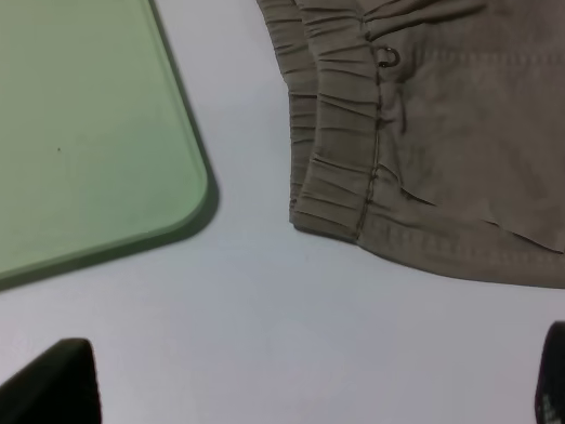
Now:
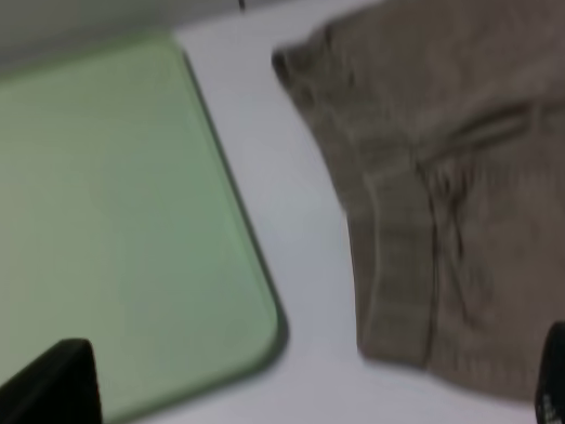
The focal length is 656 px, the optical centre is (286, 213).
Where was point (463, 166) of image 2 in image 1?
[415, 41]
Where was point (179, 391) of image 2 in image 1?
[97, 250]
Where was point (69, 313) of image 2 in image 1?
out of view
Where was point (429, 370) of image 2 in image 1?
[360, 242]
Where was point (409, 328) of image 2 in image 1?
[344, 200]
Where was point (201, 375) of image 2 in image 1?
[122, 236]
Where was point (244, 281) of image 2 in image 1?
[174, 145]
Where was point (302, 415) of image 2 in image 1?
[227, 280]
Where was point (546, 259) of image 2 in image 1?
[488, 141]
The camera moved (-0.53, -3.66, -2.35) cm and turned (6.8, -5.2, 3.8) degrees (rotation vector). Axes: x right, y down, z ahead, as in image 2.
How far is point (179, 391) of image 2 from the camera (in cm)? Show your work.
Match in image 1: (97, 250)
Lens distortion: small
Corrected for the turn = (97, 250) rotated by (-6.8, 5.2, -3.8) degrees = (163, 338)
Parallax in y = 338 - 391 = -53 px
Pixels from centre = 338 - 213 = 125 px
Depth = (focal length * move down - pixels from centre * move ahead) / parallax = (656 * (-3.66) - 125 * (-2.35)) / (-53) = (-2400.96 - (-293.75)) / (-53) = -2107.21 / (-53) = 39.8 cm
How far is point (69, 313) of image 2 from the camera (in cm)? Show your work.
Match in image 1: out of view, so can't triangulate
Depth: about 45.5 cm
